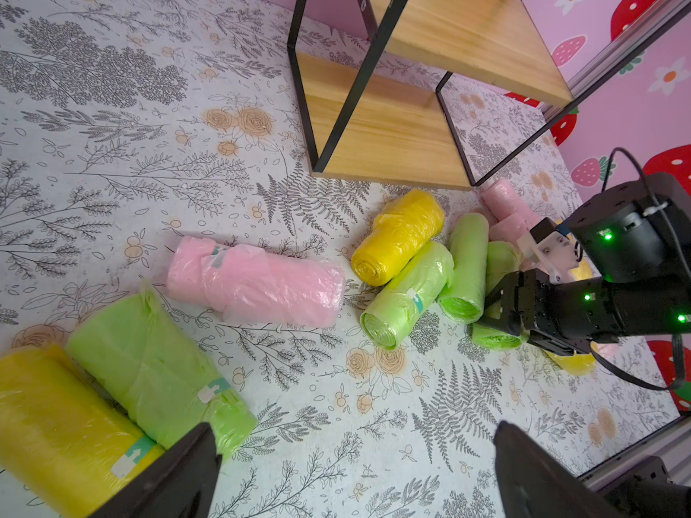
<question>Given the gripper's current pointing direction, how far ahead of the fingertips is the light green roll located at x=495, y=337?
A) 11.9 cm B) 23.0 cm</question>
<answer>B</answer>
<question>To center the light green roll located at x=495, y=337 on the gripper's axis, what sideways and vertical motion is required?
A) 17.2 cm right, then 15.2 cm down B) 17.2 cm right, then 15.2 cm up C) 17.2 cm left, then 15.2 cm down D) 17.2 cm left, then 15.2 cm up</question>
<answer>A</answer>
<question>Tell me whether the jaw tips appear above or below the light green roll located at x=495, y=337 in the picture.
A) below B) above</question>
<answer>A</answer>
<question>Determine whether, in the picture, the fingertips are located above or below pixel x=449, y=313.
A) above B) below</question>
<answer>B</answer>
